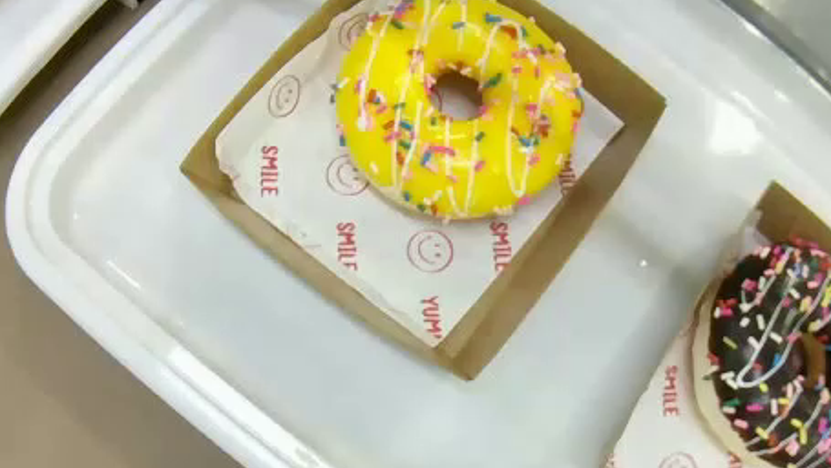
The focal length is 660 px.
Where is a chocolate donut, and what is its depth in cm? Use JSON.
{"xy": [786, 348], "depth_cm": 22.2}
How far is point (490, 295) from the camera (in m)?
0.254
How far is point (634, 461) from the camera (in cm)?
24.6
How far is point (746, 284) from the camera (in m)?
0.230
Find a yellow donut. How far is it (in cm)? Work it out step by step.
Location: (446, 169)
Edges: (357, 41), (558, 171)
Apparent span = sqrt((558 - 357)**2 + (171 - 41)**2) = 239 px
Real span ~ 9.1 cm
Depth = focal length * real span / apparent span = 660 * 9.1 / 239 = 25.1 cm
